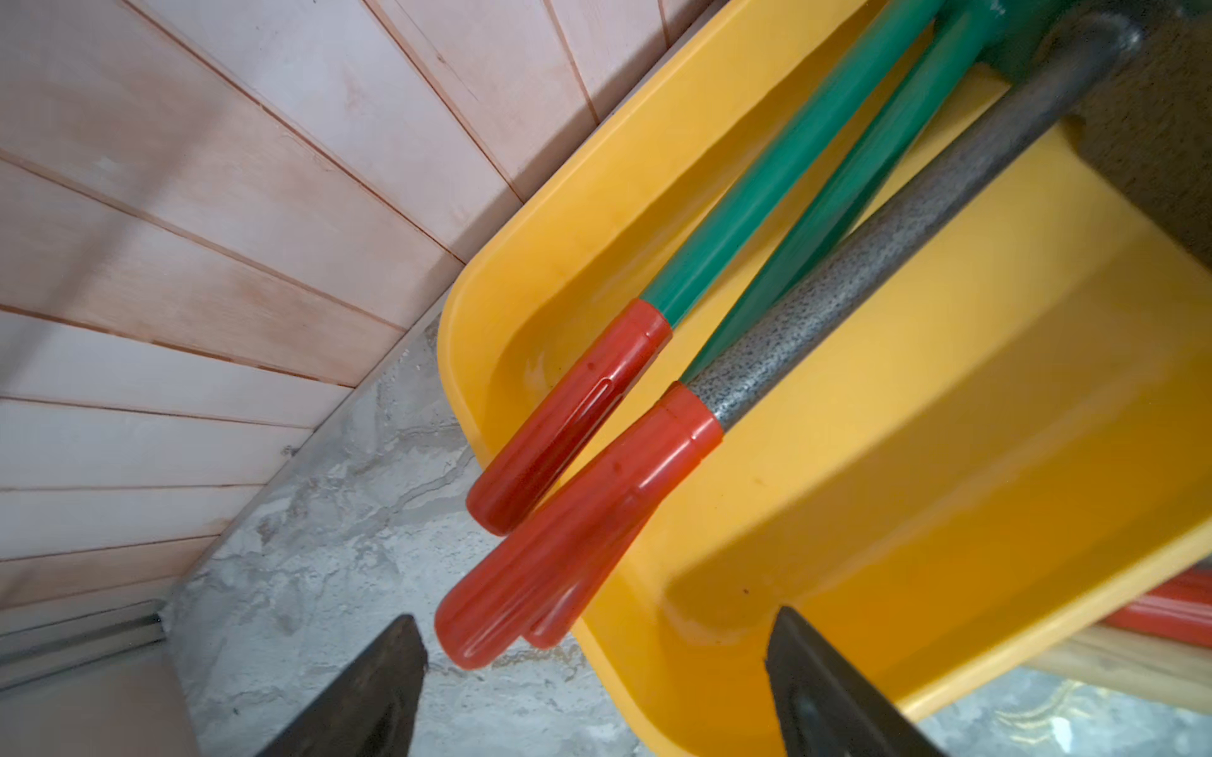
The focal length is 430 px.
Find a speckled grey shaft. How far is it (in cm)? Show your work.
Location: (742, 374)
Edge pixels: (897, 192), (935, 233)
Size in the image = √((935 − 897)² + (233 − 192)²) = 56 px
Real size ≈ 2.0 cm
Depth = focal length × real size / size in the image = 430 × 2.0 / 56 = 15.4 cm
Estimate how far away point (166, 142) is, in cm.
18.0
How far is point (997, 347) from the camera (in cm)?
20.2
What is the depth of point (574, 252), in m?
0.24
